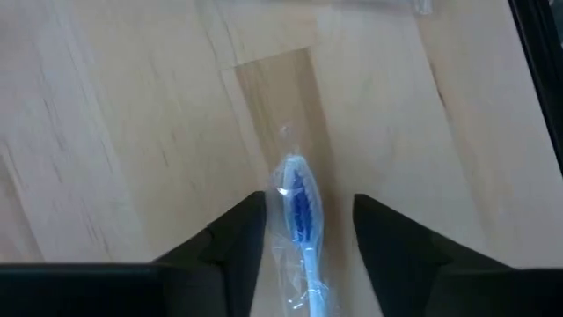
**Question:** Which is closer to where the photo was taken from, the spot at pixel (156,147) or the spot at pixel (408,80)?
[A] the spot at pixel (408,80)
[B] the spot at pixel (156,147)
**Answer:** [B] the spot at pixel (156,147)

**Question:** Which is closer to where the photo was taken from, the spot at pixel (537,180) or the spot at pixel (329,145)?
[A] the spot at pixel (329,145)
[B] the spot at pixel (537,180)
**Answer:** [A] the spot at pixel (329,145)

**Question:** What distance is the spot at pixel (433,228) from the camera at?
[A] 12.4 centimeters
[B] 22.9 centimeters
**Answer:** [A] 12.4 centimeters

**Question:** Can you measure the spot at pixel (329,145) to the spot at pixel (433,228)?
[A] 10.3 centimeters
[B] 6.0 centimeters
**Answer:** [B] 6.0 centimeters

**Question:** From the camera, how far is the spot at pixel (383,173)?
[A] 22.7 centimeters
[B] 11.9 centimeters
**Answer:** [B] 11.9 centimeters

**Question:** Estimate how far from the lens the spot at pixel (249,184) is.
[A] 22.4 centimeters
[B] 10.5 centimeters
[C] 47.7 centimeters
**Answer:** [B] 10.5 centimeters

